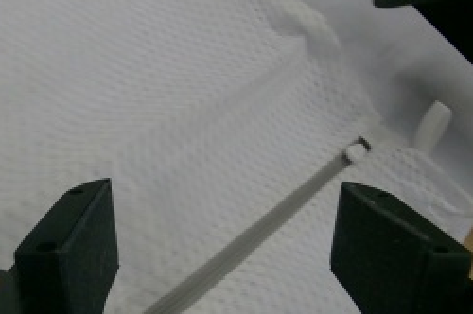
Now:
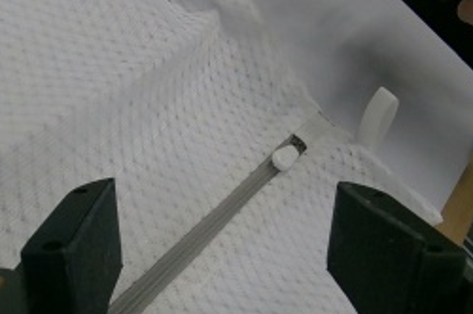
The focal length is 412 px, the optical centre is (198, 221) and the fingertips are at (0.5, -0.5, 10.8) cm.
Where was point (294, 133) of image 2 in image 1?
[361, 136]
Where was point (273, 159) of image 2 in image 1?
[347, 153]
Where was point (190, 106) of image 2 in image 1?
[277, 111]
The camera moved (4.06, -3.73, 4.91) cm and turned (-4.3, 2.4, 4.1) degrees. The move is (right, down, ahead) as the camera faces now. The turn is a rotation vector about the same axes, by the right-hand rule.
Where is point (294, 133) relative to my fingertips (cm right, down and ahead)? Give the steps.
Same point in image 1: (361, 136)
Lens distortion: small
Without the rotation = (361, 136) rotated by (4.3, -2.4, -4.1) degrees = (337, 94)
Parallax in x = 337 - 294 = 43 px
Pixels from centre = 337 - 198 = 139 px
Depth = (focal length · move right - pixels from centre · move ahead) / parallax = (412 · 4.06 - 139 · 4.91) / 43 = (1672.72 - 682.49) / 43 = 990.23 / 43 = 23.0 cm
Right of the camera = (x - centre x) · depth / focal length = (294 - 198) · 23.0 / 412 = 5.4 cm
Down from the camera = (y - centre y) · depth / focal length = (133 - 221) · 23.0 / 412 = -4.9 cm
From the fingertips = (right, down, depth) - fingertips = (5.4, -4.9, 23.0) - (0.5, -0.5, 10.8) = (4.9, -4.4, 12.2) cm
Between the fingers? no
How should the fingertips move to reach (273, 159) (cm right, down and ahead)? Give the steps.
Same point in image 1: (347, 153)
Lens distortion: small
Without the rotation = (347, 153) rotated by (4.3, -2.4, -4.1) degrees = (324, 112)
Parallax in x = 324 - 273 = 51 px
Pixels from centre = 324 - 198 = 126 px
Depth = (focal length · move right - pixels from centre · move ahead) / parallax = (412 · 4.06 - 126 · 4.91) / 51 = (1672.72 - 618.66) / 51 = 1054.06 / 51 = 20.7 cm
Right of the camera = (x - centre x) · depth / focal length = (273 - 198) · 20.7 / 412 = 3.8 cm
Down from the camera = (y - centre y) · depth / focal length = (159 - 221) · 20.7 / 412 = -3.1 cm
From the fingertips = (right, down, depth) - fingertips = (3.8, -3.1, 20.7) - (0.5, -0.5, 10.8) = (3.3, -2.6, 9.9) cm
Between the fingers? no
